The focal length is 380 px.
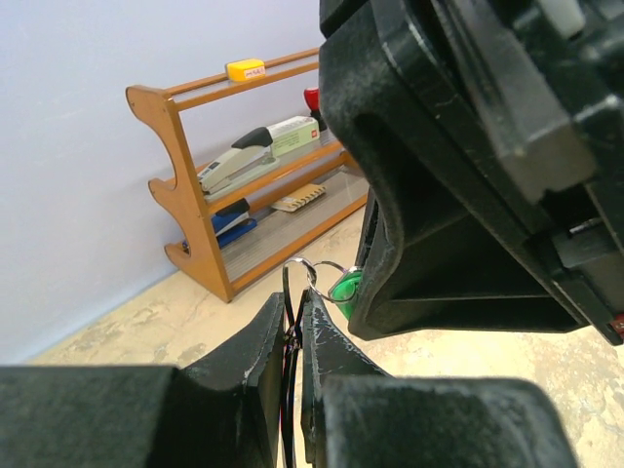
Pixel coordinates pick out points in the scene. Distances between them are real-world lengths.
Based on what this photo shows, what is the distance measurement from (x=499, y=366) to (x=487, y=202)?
0.427 m

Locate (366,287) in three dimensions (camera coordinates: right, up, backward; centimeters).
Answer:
(1.5, -1.5, -11.8)

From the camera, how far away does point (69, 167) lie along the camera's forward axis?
53.3cm

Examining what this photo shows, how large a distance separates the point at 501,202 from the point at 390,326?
0.087 meters

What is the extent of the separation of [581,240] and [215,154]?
2.221 feet

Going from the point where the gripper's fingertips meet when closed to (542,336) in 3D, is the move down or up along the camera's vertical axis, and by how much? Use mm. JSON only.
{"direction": "down", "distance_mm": 93}

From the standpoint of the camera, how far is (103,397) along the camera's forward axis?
3.2cm

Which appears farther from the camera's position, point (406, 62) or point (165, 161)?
point (165, 161)

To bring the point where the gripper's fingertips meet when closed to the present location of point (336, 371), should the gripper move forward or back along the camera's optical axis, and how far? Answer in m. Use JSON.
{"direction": "back", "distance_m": 0.071}

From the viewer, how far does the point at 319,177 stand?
2.908 ft

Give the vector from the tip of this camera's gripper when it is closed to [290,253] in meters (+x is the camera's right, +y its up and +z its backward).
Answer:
(-0.037, -0.002, -0.492)

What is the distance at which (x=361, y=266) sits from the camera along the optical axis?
0.129 m

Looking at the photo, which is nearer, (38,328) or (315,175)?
(38,328)

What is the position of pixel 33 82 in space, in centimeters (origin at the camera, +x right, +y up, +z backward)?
(-36.0, 19.7, -47.7)

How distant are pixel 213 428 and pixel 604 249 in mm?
69

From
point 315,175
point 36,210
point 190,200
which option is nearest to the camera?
point 190,200

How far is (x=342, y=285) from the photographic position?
0.440 feet

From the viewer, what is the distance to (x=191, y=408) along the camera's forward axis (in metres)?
0.034

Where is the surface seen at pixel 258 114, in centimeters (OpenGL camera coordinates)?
(-11.2, 23.7, -73.0)

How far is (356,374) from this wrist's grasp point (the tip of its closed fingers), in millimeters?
75

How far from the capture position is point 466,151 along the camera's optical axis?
5.6 centimetres

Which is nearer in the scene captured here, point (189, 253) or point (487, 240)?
point (487, 240)

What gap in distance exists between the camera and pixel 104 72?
1.733ft

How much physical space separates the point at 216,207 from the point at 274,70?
0.231m

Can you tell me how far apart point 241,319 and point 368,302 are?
1.465 feet

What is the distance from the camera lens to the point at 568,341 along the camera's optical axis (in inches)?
17.12

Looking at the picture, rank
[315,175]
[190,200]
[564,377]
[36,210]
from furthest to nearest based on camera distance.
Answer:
[315,175]
[36,210]
[190,200]
[564,377]
